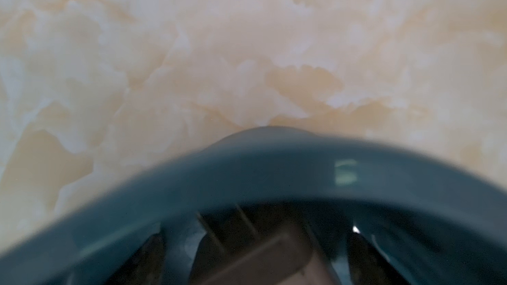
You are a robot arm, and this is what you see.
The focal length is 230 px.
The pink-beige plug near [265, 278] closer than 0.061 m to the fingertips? yep
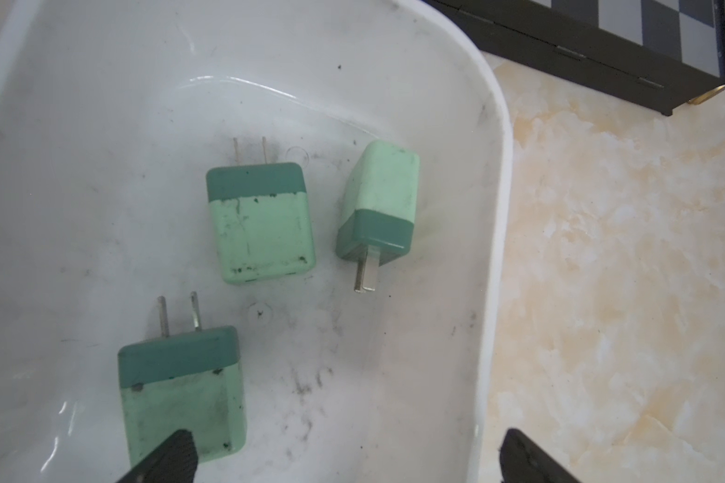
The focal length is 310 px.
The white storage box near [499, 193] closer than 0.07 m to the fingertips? nope
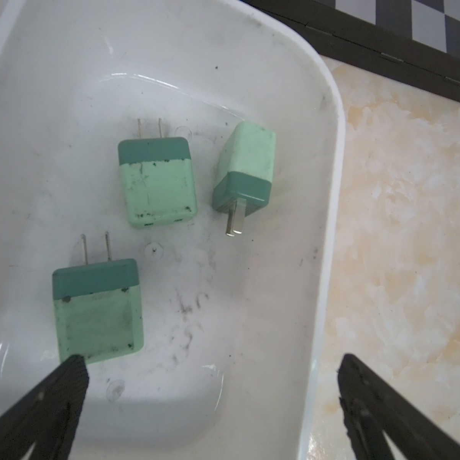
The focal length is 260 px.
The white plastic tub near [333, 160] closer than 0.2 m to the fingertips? yep
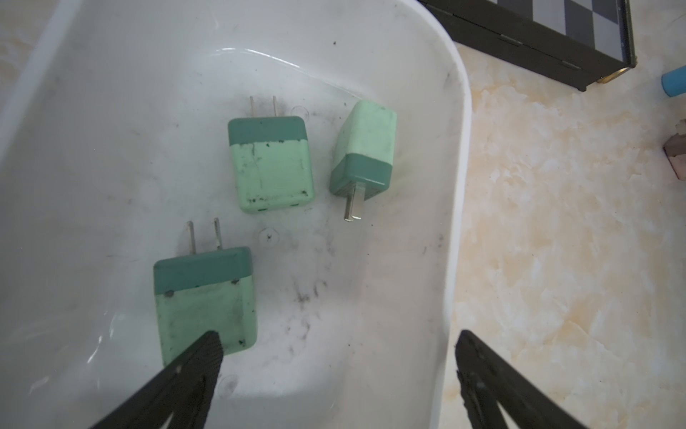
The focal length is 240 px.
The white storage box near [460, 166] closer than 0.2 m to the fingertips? yep
